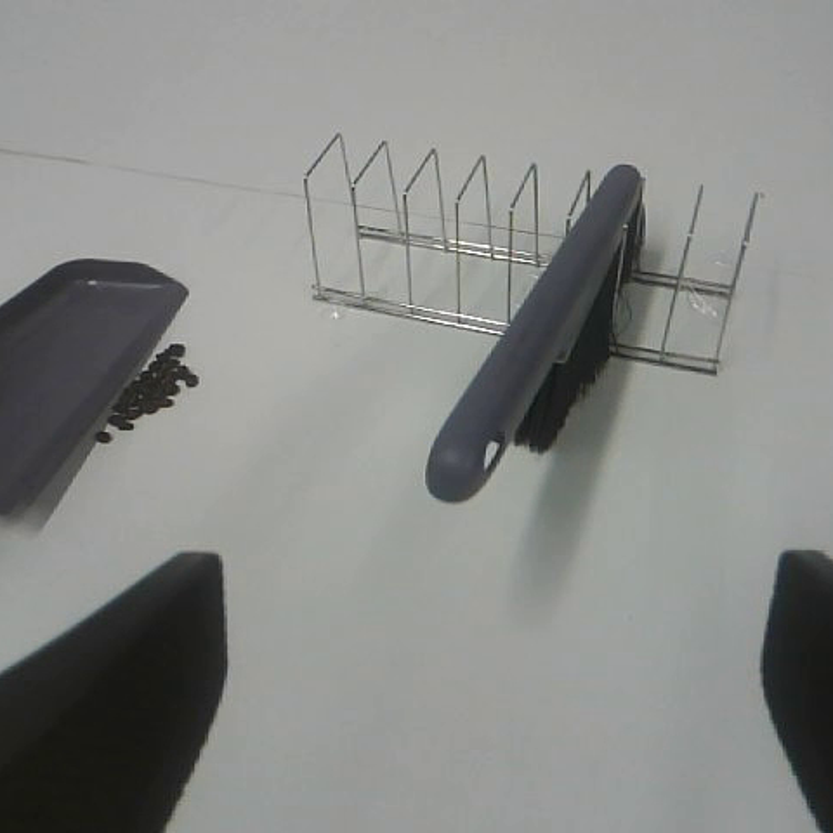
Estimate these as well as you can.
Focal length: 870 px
Left of the end effector or right of it, where's the brush near (540,332)?
right

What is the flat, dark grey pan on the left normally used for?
Collecting swept-up dirt or debris.

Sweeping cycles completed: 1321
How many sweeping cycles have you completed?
I have completed 1321 sweeping cycles.

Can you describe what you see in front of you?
A grey-handled brush rests in a metal wire rack on a white surface, with a dark dustpan and a small pile of dark brown beans to the left, and two dark gripper fingers in the foreground.

how far till the fingertips are even with the brush near (540,332)
(Unit: mm) Leave out the unit.
329

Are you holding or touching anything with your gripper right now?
No, my gripper is open and empty.

